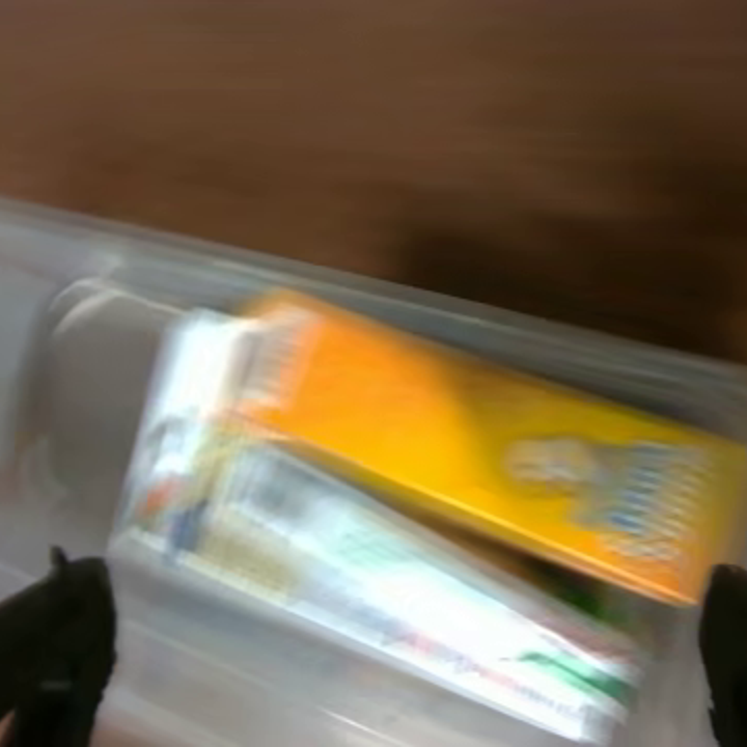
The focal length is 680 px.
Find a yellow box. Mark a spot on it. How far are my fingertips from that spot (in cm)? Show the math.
Where the fingertips would meet: at (405, 618), depth ~ 9.5 cm
Yellow box: at (594, 484), depth ~ 16.8 cm
Forward = object depth - fingertip depth = 16.8 - 9.5 = 7.3 cm
Right of the fingertips ~ 4.7 cm
Down from the fingertips ~ -0.6 cm
Total distance = sqrt(forward**2 + right**2 + down**2) = sqrt(7.3**2 + 4.7**2 + (-0.6)**2) = 8.7 cm
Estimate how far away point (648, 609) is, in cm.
16.8
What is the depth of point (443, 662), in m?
0.184
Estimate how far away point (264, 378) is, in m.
0.194
